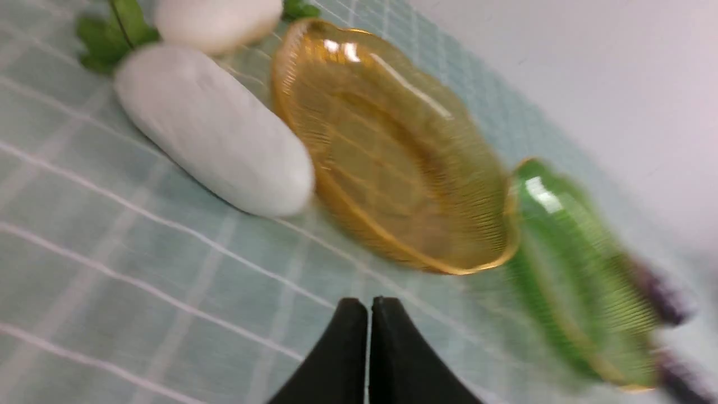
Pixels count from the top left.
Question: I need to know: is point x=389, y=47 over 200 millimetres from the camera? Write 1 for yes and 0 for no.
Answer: 1

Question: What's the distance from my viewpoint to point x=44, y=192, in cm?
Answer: 21.8 centimetres.

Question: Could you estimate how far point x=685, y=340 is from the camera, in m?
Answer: 0.713 metres from the camera.

